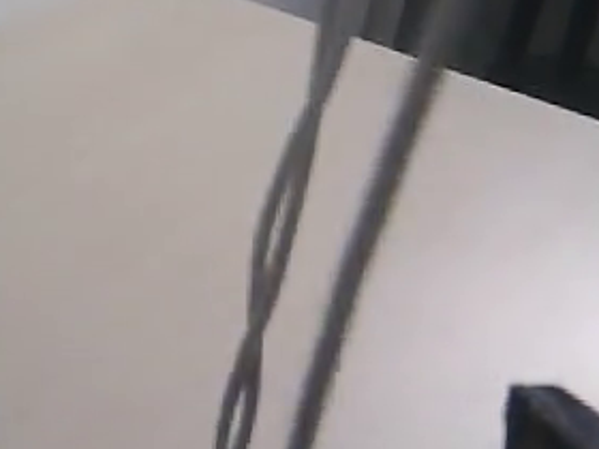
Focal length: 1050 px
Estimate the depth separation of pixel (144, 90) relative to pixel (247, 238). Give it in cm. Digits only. 12.5
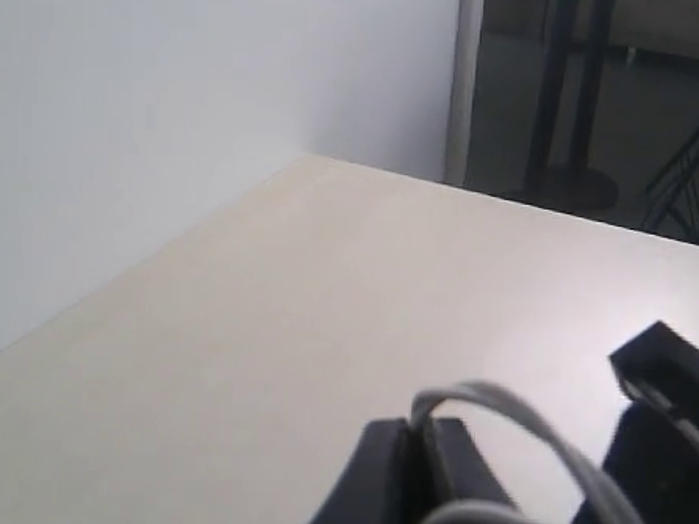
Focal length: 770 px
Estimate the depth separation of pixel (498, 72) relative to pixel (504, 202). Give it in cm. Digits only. 286.8
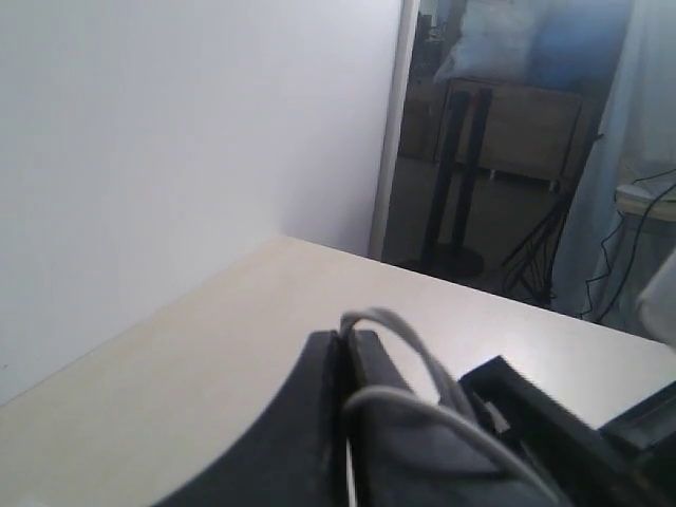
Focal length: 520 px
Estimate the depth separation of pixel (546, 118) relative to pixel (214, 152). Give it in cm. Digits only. 277.8
